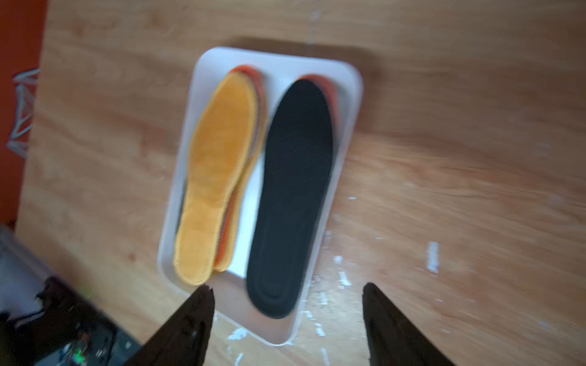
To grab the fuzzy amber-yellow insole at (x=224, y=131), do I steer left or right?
left
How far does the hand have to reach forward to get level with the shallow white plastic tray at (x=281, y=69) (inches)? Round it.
8
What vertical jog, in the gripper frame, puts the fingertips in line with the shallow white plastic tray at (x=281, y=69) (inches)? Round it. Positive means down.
-3
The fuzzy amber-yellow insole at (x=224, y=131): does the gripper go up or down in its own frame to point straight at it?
up
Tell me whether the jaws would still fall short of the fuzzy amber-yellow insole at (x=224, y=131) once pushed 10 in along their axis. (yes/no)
no
